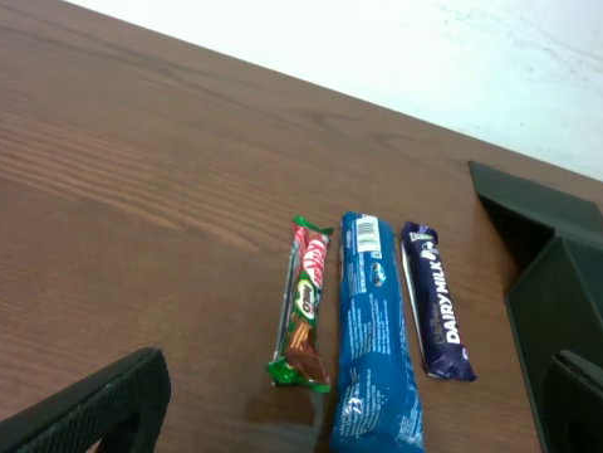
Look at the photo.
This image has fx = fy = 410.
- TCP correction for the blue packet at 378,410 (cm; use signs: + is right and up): +1.4, -10.7
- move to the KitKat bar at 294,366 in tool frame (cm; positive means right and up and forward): -3.2, -10.0, +10.1
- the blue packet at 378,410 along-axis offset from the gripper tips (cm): 7.8
